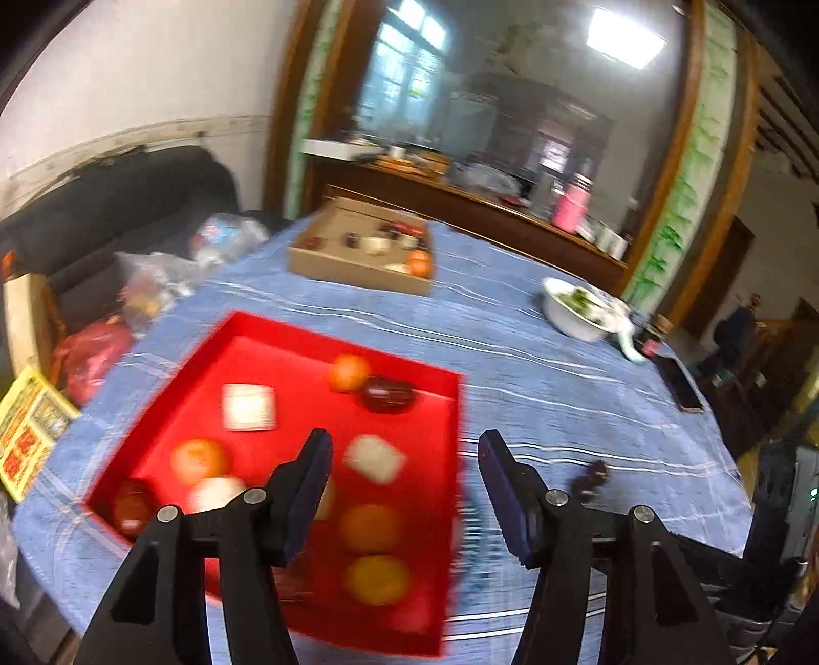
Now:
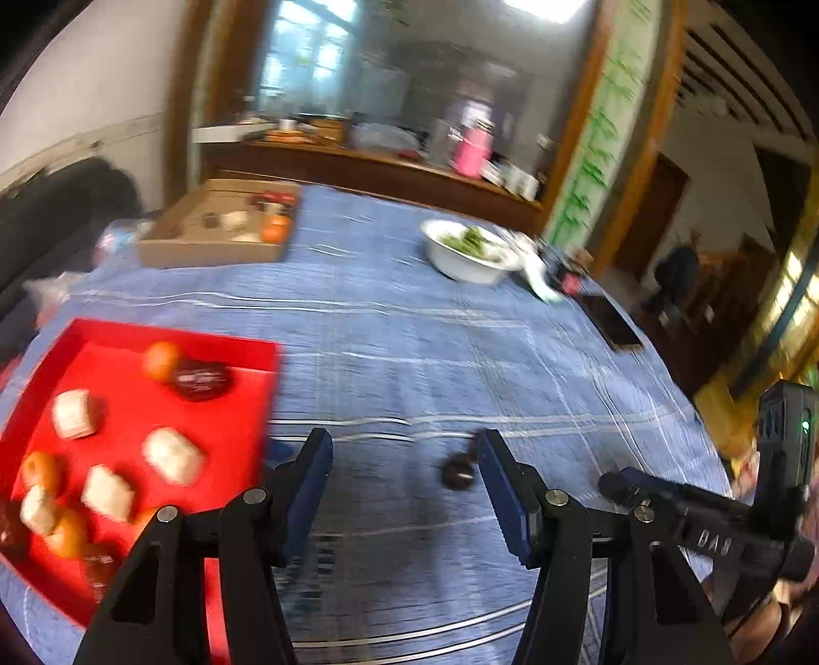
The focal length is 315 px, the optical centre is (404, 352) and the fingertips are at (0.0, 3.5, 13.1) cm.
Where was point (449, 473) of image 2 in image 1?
[576, 490]
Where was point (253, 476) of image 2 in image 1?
[449, 486]
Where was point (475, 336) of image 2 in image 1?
[585, 387]
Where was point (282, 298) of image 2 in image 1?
[437, 331]
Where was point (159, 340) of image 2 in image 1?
[345, 352]
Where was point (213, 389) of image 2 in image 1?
[403, 405]
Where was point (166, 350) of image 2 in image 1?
[358, 363]
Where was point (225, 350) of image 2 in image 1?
[410, 372]
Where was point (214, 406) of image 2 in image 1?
[400, 420]
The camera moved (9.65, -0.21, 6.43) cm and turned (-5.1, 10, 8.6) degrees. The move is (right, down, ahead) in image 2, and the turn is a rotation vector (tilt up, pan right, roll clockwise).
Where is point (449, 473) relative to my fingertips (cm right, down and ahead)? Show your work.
In image 1: (576, 490)
Lens distortion: too large to triangulate
Depth by eye ≈ 20.4 cm
Right of the camera ≈ 3.1 cm
Down from the camera ≈ 8.4 cm
From the fingertips = (right, down, depth) − fingertips = (3.1, 8.4, 20.4) − (0.0, 3.5, 13.1) = (3.1, 4.9, 7.3) cm
Is that point where the fingertips would close? no
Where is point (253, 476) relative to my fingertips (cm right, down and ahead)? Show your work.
In image 1: (449, 486)
Lens distortion: too large to triangulate
Depth by eye ≈ 15.9 cm
Right of the camera ≈ -8.9 cm
Down from the camera ≈ 7.3 cm
From the fingertips = (right, down, depth) − fingertips = (-8.9, 7.3, 15.9) − (0.0, 3.5, 13.1) = (-8.9, 3.8, 2.8) cm
Is that point where the fingertips would close? no
